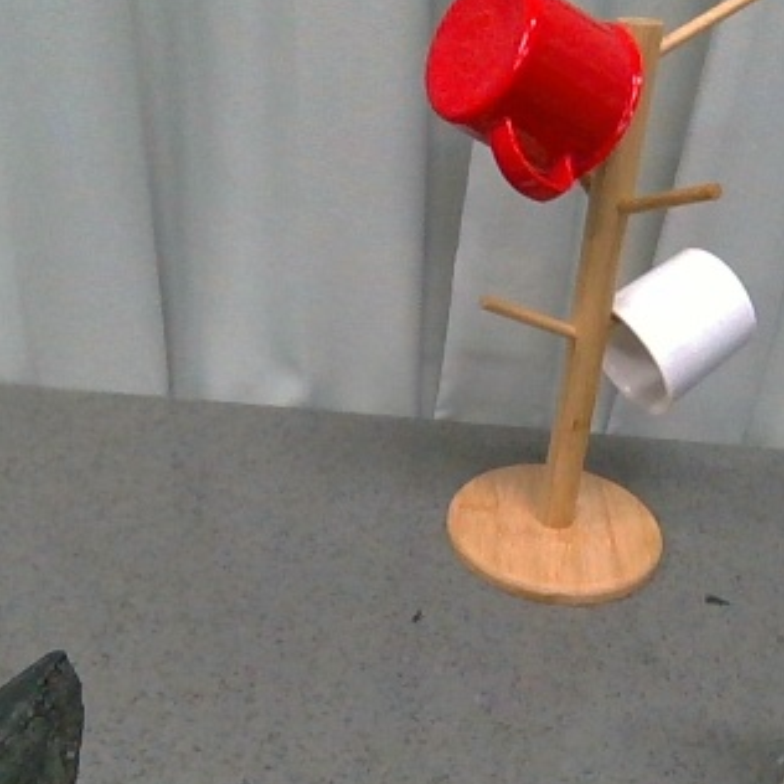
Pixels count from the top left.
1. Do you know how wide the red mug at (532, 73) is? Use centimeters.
9.1
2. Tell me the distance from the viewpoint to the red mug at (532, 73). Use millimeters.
404
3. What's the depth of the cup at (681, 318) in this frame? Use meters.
0.519
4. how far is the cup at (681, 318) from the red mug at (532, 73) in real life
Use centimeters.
16.9
